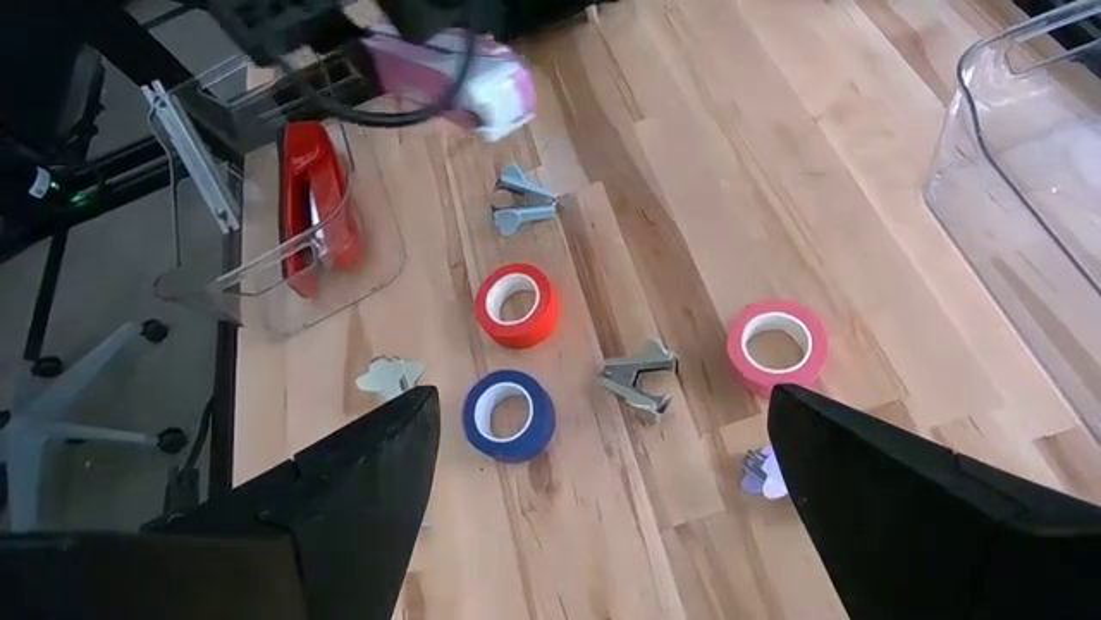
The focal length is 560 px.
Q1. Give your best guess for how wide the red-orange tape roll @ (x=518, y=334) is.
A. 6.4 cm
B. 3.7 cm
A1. A

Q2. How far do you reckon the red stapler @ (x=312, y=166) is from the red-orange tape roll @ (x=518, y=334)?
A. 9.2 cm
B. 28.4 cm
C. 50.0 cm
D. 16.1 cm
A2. B

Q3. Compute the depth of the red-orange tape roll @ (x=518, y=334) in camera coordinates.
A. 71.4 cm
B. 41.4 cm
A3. B

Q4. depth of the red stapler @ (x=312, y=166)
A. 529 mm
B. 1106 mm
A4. A

